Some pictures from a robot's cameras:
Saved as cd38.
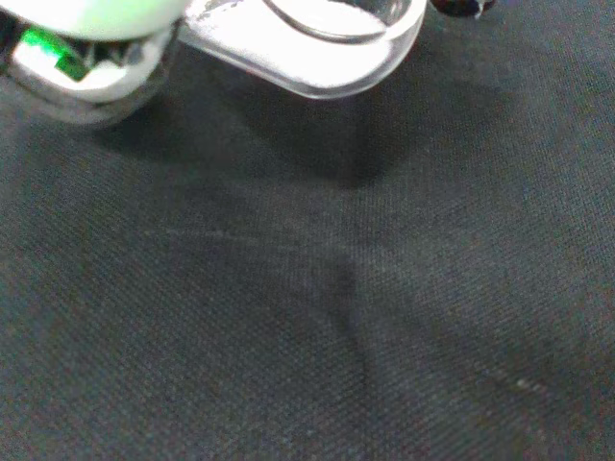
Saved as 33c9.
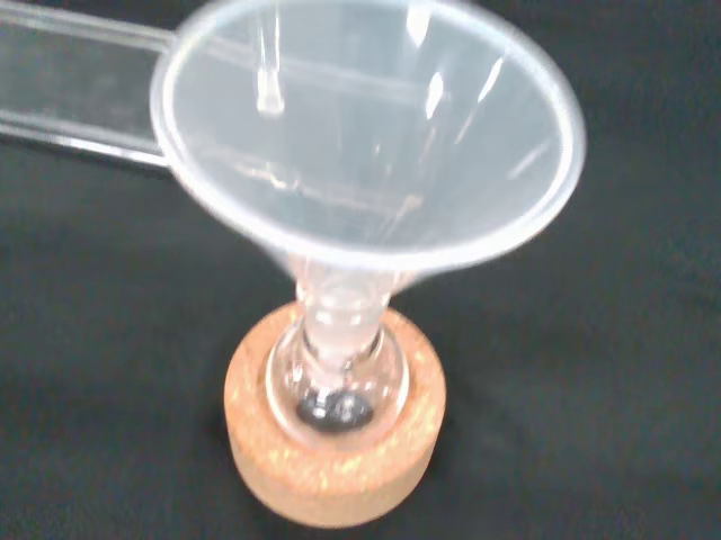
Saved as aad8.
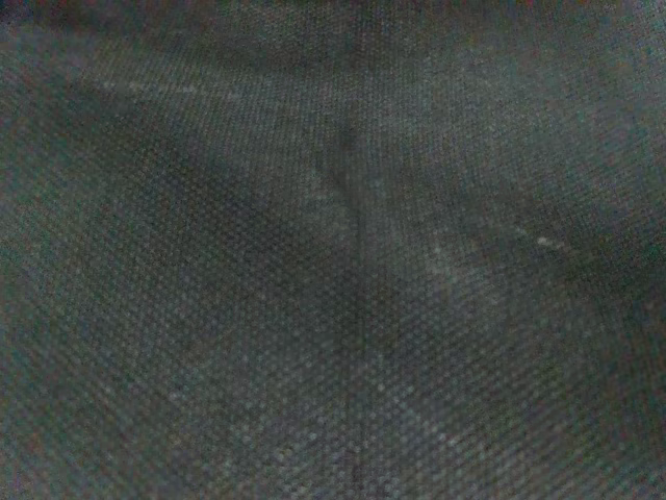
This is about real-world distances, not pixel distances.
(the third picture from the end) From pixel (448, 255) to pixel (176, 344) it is 5 centimeters.
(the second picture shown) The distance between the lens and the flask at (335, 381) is 22 centimeters.
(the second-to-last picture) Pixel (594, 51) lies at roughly 44 centimeters from the camera.
